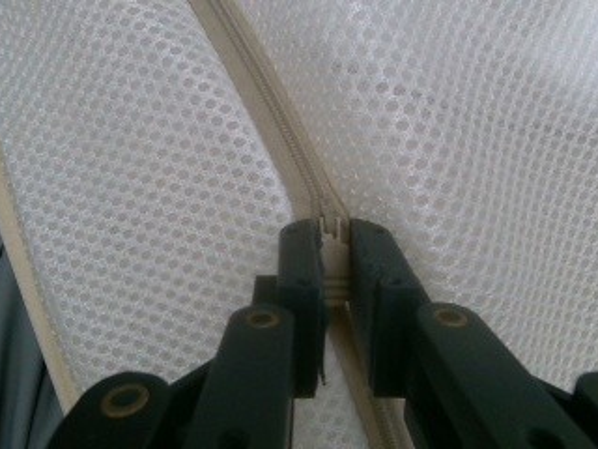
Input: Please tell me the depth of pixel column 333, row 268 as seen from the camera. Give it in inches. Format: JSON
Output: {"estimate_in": 3.7}
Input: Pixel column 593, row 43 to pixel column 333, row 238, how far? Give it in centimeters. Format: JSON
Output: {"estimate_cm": 11.6}
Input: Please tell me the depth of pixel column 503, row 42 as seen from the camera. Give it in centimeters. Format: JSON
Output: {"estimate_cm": 12.8}
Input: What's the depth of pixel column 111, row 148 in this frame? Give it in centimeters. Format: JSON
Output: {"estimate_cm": 10.0}
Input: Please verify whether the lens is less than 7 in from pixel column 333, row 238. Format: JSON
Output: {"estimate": true}
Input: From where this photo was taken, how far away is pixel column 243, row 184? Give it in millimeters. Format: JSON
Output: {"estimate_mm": 95}
